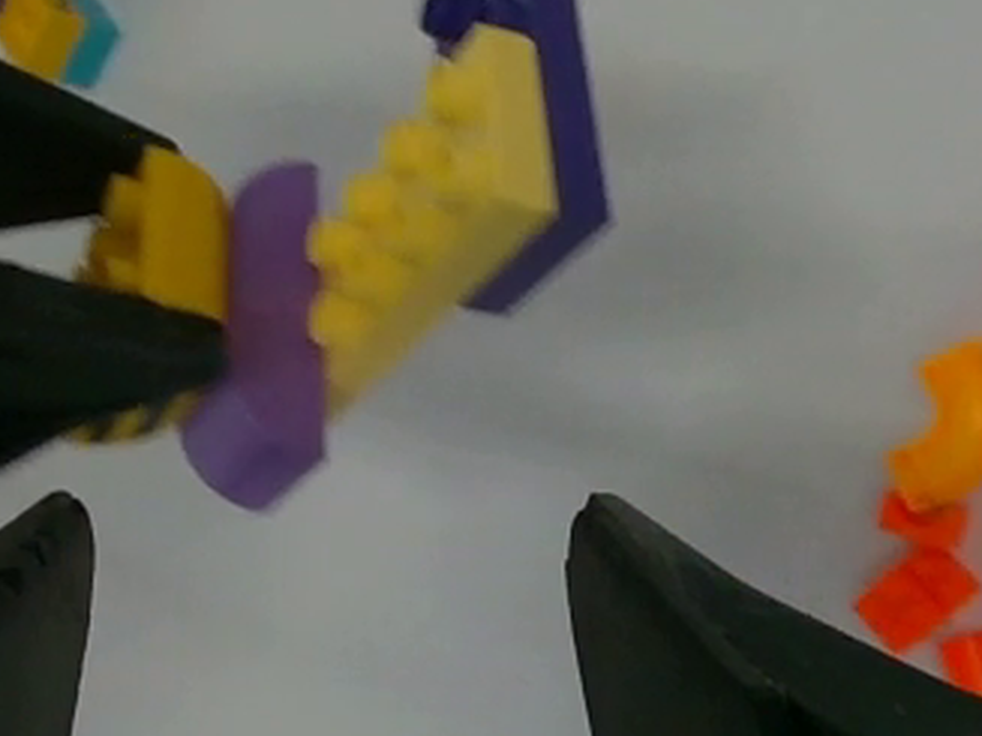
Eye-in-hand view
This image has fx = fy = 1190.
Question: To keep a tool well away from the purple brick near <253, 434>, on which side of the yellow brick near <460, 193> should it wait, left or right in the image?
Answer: Right

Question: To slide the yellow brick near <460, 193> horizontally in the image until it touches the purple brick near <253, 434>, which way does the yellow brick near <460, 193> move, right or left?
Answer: Left

